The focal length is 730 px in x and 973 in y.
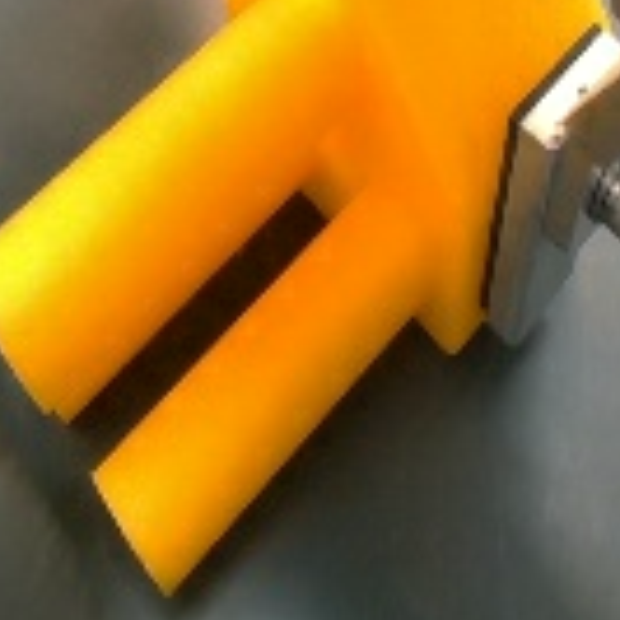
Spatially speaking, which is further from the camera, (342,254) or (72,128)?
(72,128)

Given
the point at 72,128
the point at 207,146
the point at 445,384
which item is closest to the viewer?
the point at 207,146

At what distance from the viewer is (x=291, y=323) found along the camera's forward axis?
0.131 metres

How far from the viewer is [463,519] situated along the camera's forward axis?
12.7cm

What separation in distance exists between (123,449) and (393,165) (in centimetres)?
6.1

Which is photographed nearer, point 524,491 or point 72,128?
point 524,491

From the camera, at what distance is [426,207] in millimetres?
132

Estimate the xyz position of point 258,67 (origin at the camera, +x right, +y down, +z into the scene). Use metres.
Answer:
(-0.008, -0.030, 0.120)

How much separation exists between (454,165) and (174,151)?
4.8cm

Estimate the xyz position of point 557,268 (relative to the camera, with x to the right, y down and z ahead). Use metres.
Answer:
(0.047, -0.006, 0.136)

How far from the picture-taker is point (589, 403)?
136 millimetres

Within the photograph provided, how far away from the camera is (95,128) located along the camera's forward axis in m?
0.170

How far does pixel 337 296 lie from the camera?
0.132 meters

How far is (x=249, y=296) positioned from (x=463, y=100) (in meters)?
0.052

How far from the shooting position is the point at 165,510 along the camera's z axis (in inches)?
4.86

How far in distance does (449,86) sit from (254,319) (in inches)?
1.83

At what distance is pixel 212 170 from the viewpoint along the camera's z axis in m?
0.119

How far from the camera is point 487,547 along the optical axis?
125 mm

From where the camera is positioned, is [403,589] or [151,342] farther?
[151,342]

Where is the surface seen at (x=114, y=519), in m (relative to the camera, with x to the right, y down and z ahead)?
(-0.034, 0.027, 0.129)

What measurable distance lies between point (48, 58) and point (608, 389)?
5.55 inches

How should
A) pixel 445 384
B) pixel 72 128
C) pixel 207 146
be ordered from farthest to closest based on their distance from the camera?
pixel 72 128 > pixel 445 384 > pixel 207 146

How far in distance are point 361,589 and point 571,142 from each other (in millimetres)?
65
